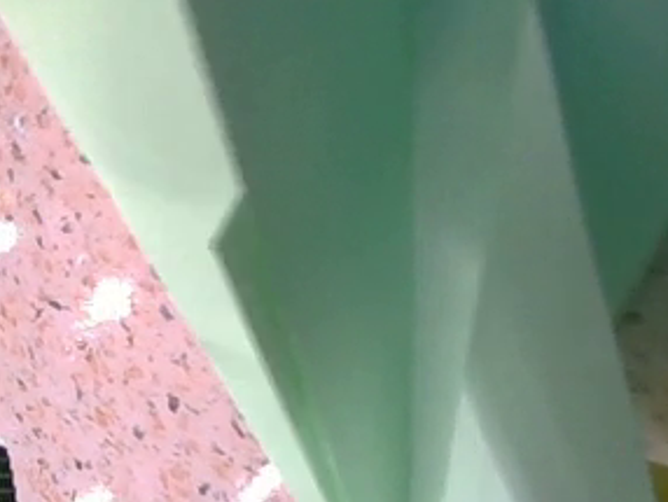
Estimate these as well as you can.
(1) Give me the depth of point (335,309). [centimetres] Number only.
Solution: 11.7
(2) How far away from the viewer does point (12,199) sit, in centimetres? Number only.
Solution: 17.3
(3) Which one is less deep in the scene, point (290,323) or point (603,31)?
Solution: point (603,31)
(4) What's the camera depth reading for point (400,307), in centimetres? Number only.
Solution: 11.7
